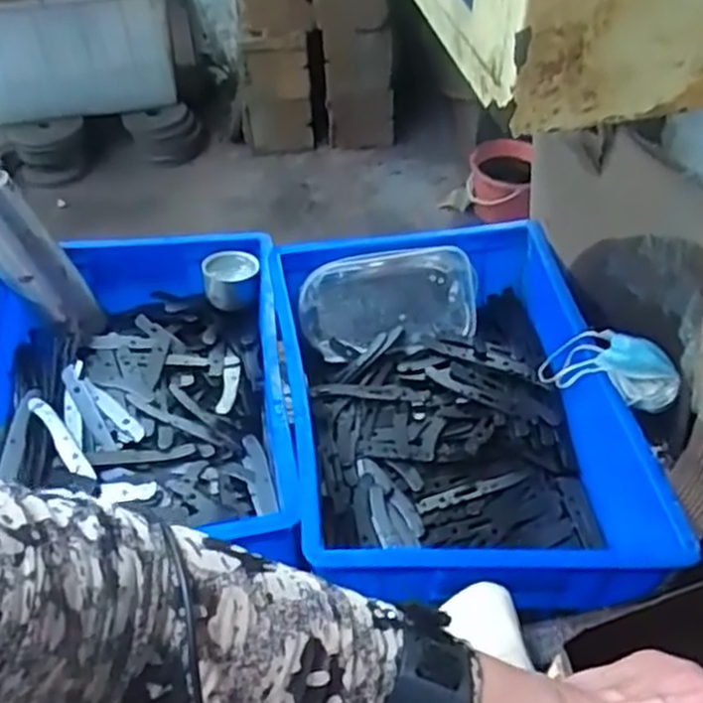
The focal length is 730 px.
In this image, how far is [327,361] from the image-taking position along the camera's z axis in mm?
806

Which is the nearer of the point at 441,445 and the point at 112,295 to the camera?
the point at 441,445

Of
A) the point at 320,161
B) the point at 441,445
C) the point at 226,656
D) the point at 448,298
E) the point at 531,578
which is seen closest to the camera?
the point at 226,656

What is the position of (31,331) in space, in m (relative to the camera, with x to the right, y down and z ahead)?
(-0.364, -0.023, 0.828)

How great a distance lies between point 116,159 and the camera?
2251 mm

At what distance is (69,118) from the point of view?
6.905 ft

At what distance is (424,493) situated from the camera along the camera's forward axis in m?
0.70

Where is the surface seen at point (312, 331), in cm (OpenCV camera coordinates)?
(-4.3, -2.2, 80.2)

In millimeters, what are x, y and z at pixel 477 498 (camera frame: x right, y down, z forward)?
(121, 142, 703)

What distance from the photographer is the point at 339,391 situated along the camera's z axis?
761 millimetres

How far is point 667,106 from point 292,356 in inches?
15.32

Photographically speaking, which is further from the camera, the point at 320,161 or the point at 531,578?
the point at 320,161

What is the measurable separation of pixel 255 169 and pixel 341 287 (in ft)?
5.44

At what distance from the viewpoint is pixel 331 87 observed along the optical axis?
7.063ft

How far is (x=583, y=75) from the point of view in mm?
436

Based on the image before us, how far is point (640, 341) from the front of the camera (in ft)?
2.13

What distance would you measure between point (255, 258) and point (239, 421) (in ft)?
0.64

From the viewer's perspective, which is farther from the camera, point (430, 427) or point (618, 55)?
point (430, 427)

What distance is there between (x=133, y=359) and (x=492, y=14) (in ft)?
1.63

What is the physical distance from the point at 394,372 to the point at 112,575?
1.782ft

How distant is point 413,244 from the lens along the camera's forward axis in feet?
2.67

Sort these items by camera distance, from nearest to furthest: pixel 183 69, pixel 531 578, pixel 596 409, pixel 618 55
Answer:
1. pixel 618 55
2. pixel 531 578
3. pixel 596 409
4. pixel 183 69

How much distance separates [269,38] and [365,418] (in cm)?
167.5
